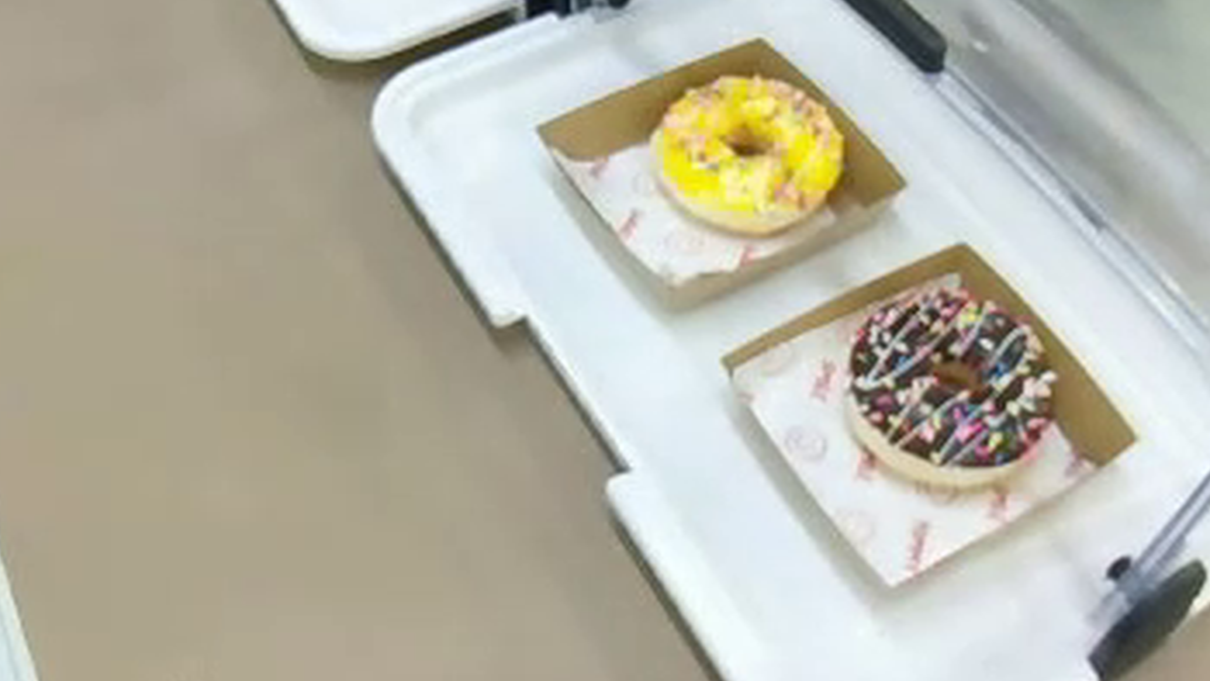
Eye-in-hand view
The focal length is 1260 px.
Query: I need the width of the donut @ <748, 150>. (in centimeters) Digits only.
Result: 9.3
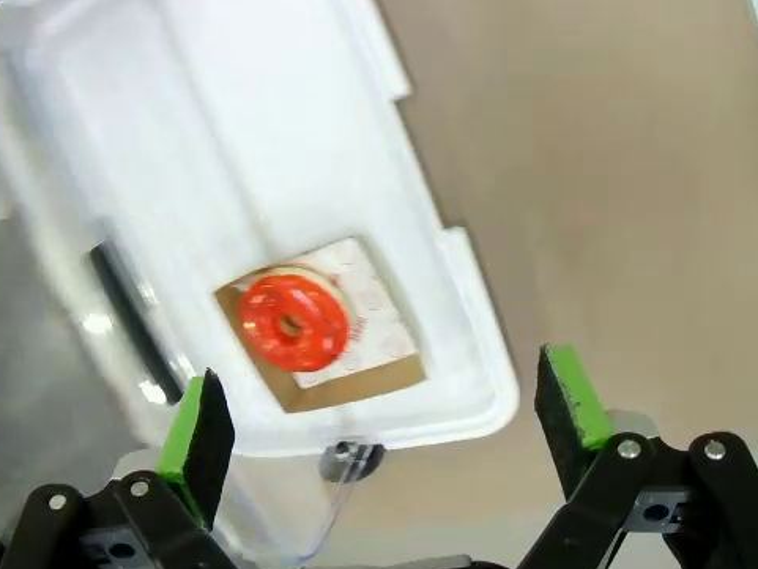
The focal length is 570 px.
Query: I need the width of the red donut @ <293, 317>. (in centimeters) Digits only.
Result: 8.7
